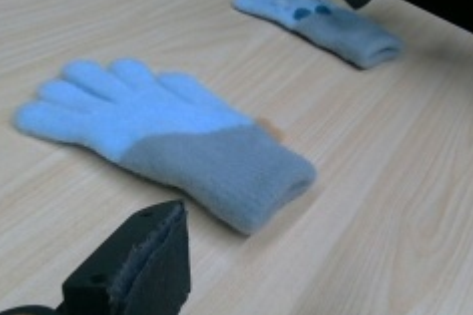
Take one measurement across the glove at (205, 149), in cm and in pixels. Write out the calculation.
Real size ≈ 13.4 cm
Endpoints: (53, 80), (302, 193)
Apparent size = √((302 - 53)² + (193 - 80)²) = 273 px
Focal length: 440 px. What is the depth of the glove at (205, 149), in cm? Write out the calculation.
Depth = focal length × real size / apparent size = 440 × 13.4 / 273 = 21.6 cm
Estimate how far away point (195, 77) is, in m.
0.256
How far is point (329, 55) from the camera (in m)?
0.317
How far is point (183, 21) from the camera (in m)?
0.296
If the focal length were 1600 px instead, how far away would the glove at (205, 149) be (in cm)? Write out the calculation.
Depth = focal length × real size / apparent size = 1600 × 13.4 / 273 = 78.5 cm
